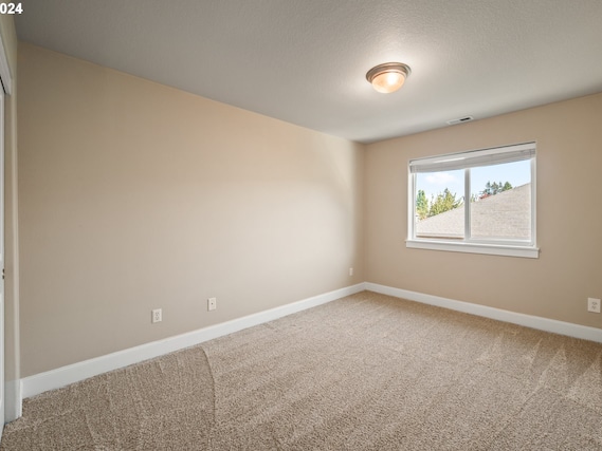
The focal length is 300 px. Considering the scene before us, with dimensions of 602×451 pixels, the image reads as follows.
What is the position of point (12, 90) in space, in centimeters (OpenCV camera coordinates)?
(-173, -82, 188)

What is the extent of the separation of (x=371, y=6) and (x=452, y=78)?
118cm

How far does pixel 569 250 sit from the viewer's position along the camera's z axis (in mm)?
2907

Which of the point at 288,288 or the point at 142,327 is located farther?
the point at 288,288

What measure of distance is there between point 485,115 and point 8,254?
437cm

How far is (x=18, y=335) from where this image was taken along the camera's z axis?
1.95 meters

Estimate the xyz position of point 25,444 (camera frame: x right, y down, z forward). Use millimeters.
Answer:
(-1461, 1168, 1663)

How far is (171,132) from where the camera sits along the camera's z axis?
2752mm

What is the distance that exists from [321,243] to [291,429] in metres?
2.60

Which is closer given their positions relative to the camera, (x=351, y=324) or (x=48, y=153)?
(x=48, y=153)

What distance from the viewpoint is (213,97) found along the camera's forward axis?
9.72 feet

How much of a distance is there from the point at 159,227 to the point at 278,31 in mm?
1846

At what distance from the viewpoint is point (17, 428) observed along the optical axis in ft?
5.85

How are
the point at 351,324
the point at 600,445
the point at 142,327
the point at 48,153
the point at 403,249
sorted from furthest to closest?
1. the point at 403,249
2. the point at 351,324
3. the point at 142,327
4. the point at 48,153
5. the point at 600,445

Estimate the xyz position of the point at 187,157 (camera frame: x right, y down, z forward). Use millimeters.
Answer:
(-1051, -633, 2853)

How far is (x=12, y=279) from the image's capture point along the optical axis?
1.88 m

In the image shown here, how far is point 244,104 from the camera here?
3.11m

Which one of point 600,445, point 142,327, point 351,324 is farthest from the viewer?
point 351,324

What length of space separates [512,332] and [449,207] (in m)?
1.66

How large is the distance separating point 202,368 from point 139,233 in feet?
4.02

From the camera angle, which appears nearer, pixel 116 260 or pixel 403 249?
pixel 116 260

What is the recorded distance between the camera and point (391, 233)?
4.44 m

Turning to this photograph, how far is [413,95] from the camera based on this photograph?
282 cm
